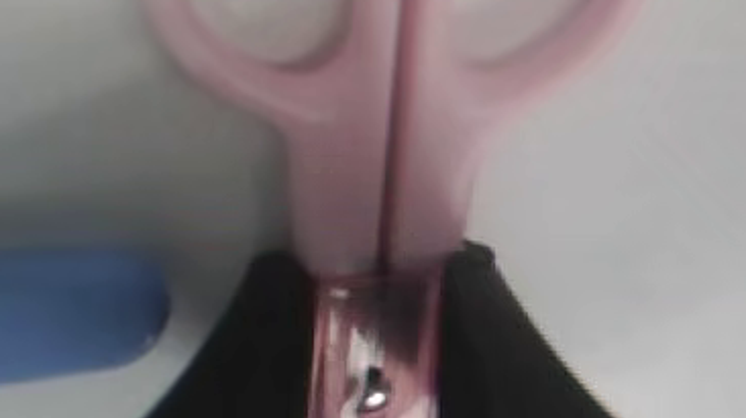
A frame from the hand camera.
(1) From the camera's perspective on the wrist, up or down to point at the pink scissors?
Solution: The answer is up.
